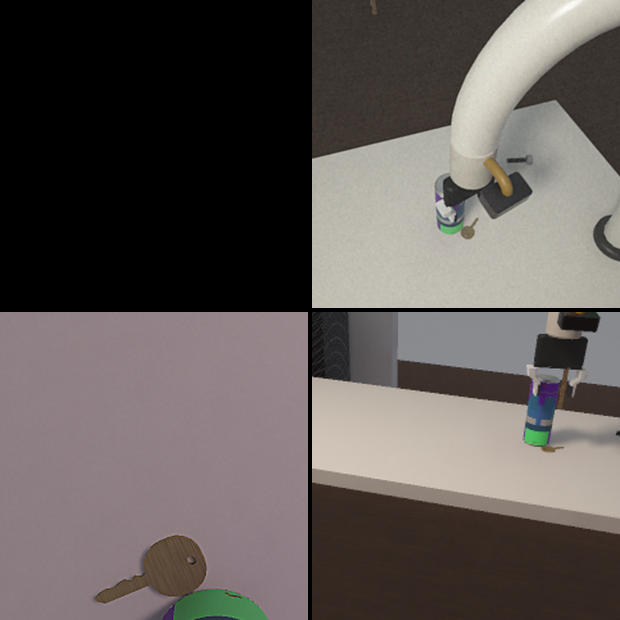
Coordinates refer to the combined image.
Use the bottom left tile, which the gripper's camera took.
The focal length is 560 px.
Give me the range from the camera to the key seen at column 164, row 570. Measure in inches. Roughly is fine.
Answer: 10
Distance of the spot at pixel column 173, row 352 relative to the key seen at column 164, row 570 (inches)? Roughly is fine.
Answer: 4
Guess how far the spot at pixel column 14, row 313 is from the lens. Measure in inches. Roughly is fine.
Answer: 9
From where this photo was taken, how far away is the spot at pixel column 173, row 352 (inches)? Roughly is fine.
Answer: 9
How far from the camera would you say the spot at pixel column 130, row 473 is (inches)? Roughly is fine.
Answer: 9
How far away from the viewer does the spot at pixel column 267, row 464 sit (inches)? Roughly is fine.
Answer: 9
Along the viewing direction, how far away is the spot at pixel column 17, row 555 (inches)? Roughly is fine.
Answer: 10
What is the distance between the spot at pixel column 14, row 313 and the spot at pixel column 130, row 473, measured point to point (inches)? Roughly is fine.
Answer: 3
